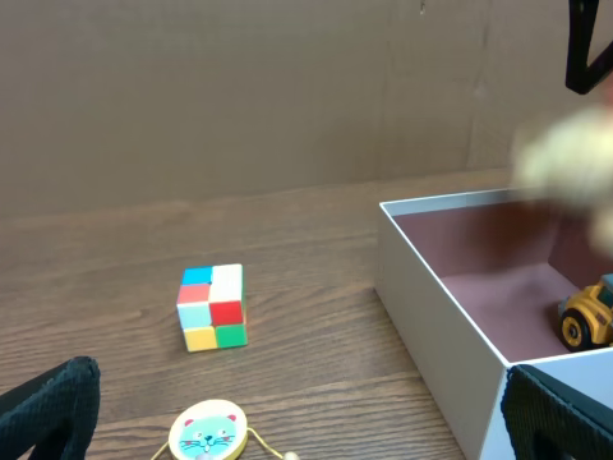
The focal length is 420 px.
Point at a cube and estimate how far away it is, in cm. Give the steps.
Location: (210, 293)
Endpoints: (208, 266), (213, 347)
Apparent size = sqrt((213 - 208)^2 + (347 - 266)^2) = 81 px
True size ≈ 6.7 cm
Depth = focal length * true size / apparent size = 420 * 6.7 / 81 = 34.7 cm
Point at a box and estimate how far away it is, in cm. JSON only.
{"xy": [485, 257], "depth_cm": 41.2}
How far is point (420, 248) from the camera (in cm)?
39.3
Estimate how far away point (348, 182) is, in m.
0.634
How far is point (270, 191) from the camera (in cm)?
61.9
